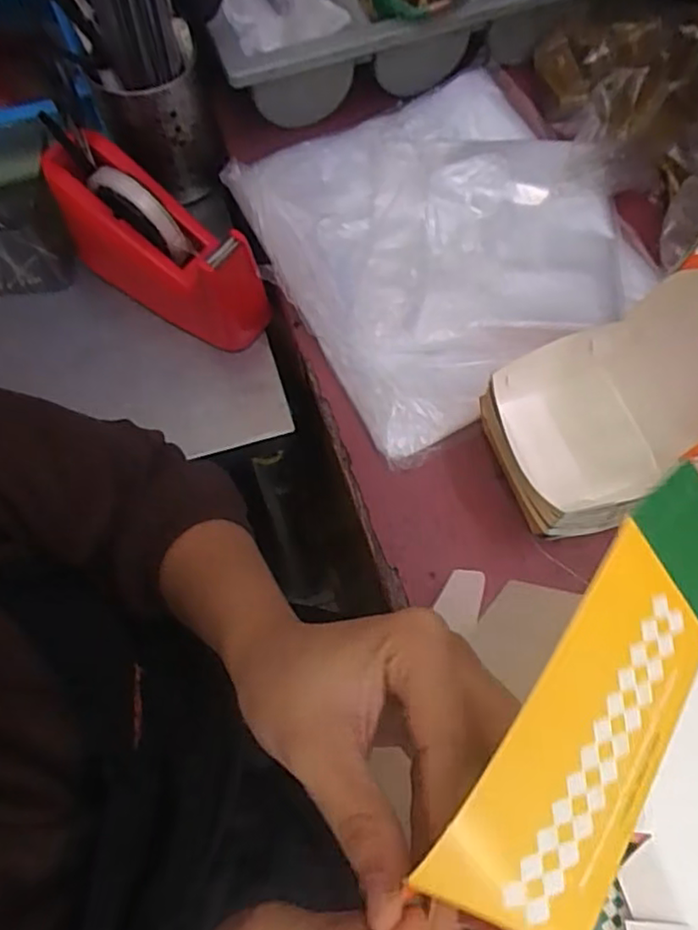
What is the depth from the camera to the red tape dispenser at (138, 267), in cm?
54.4
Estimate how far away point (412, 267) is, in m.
0.538
